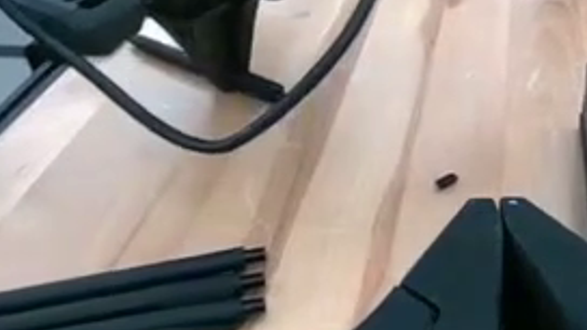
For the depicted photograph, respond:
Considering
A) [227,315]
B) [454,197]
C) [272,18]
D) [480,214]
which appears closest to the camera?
[480,214]

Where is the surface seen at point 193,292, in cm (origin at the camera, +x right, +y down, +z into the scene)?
(-3.8, 5.0, 29.6)

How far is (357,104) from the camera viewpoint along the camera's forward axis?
0.390m

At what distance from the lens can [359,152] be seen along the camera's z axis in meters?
0.357

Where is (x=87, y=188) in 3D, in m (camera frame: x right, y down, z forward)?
(-0.097, 0.010, 0.366)

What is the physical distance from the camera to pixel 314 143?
1.211ft

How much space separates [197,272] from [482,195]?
0.131 m

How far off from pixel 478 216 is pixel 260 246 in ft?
0.750

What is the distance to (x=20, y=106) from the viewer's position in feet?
1.418

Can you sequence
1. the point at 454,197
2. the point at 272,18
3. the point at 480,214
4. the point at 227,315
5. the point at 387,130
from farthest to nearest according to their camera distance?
the point at 272,18 > the point at 387,130 > the point at 454,197 > the point at 227,315 > the point at 480,214

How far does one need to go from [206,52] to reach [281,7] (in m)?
0.136

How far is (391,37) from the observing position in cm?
44.2

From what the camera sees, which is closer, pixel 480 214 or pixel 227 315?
pixel 480 214

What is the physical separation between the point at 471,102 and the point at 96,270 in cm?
20.4

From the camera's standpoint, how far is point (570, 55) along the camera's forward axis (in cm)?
39.9

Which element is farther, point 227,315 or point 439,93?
point 439,93

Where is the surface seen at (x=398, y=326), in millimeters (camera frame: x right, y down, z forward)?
(10, 15, 66)

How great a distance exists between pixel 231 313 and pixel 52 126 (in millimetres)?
185

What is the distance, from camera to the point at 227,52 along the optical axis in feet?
1.249

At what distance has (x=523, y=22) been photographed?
43.6 centimetres

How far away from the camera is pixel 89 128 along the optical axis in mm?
408

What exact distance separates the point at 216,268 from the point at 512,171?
0.144m

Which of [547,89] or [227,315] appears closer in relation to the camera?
[227,315]
